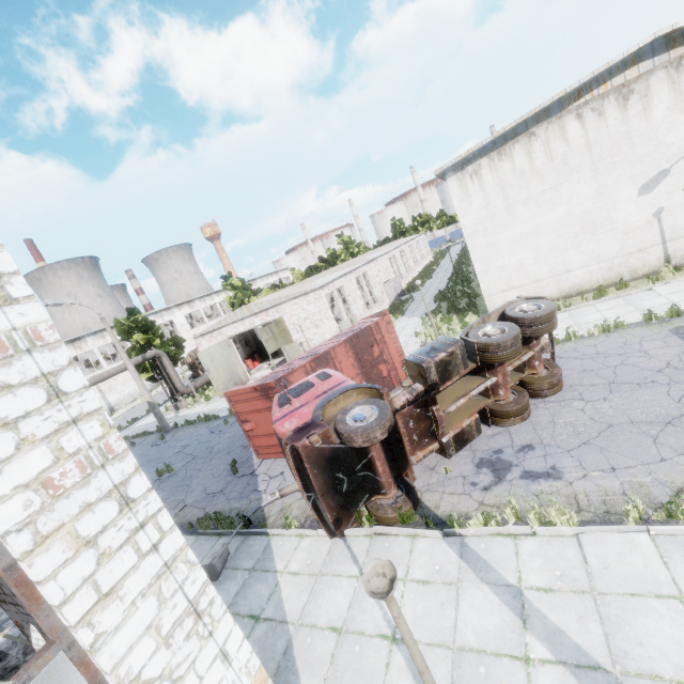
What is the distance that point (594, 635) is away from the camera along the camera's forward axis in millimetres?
4652

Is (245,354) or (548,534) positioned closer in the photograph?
(548,534)

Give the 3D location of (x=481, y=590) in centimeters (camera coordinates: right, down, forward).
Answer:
(234, 417, 574)

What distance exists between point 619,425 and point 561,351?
4837mm

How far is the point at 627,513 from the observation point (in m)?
5.99

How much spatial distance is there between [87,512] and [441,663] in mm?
5306

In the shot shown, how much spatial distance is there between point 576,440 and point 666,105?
47.7 ft

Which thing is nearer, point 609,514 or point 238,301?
point 609,514

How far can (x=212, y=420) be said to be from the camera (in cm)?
2178

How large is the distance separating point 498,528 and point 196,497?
35.8 ft

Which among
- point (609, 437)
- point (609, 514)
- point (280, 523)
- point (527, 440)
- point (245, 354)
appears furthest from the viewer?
point (245, 354)

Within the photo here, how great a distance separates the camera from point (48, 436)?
3096 mm

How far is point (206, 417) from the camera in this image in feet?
72.4

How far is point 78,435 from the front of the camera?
10.8 feet

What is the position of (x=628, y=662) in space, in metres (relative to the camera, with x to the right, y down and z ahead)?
(3.59, 4.01, 4.28)

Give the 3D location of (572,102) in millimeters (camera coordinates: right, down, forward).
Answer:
(9581, -9981, 14227)

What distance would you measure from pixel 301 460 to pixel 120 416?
3660 centimetres

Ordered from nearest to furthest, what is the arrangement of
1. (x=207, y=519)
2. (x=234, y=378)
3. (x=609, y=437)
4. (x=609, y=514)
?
(x=609, y=514) < (x=609, y=437) < (x=207, y=519) < (x=234, y=378)

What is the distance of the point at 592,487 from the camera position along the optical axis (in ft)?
22.1

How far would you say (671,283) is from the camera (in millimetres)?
13617

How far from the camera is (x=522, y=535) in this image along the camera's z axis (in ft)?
20.9

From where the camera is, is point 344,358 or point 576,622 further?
point 344,358

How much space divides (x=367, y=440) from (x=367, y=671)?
3.52 meters
